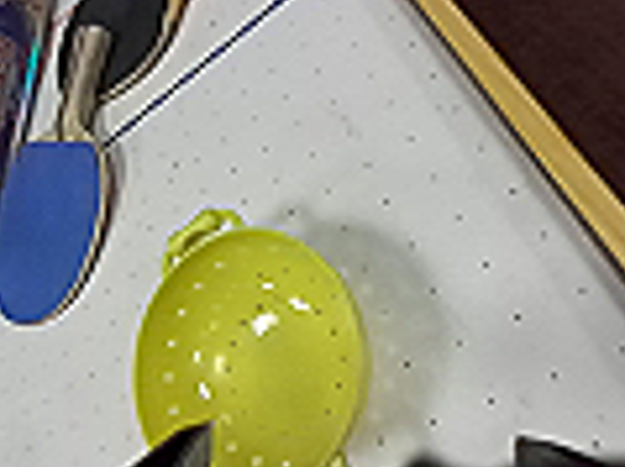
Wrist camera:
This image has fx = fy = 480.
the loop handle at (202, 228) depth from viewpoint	0.231 metres
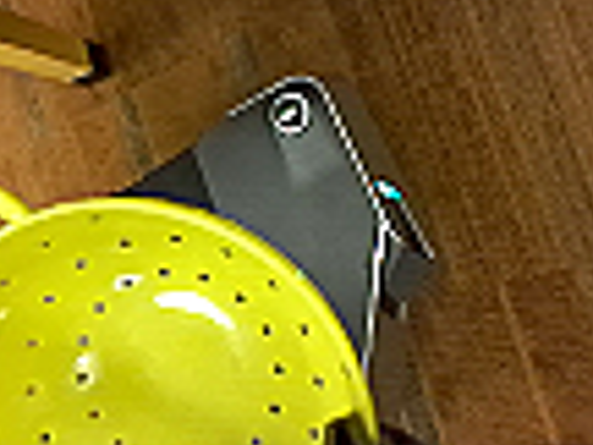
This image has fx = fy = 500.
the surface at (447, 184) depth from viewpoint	0.871 metres
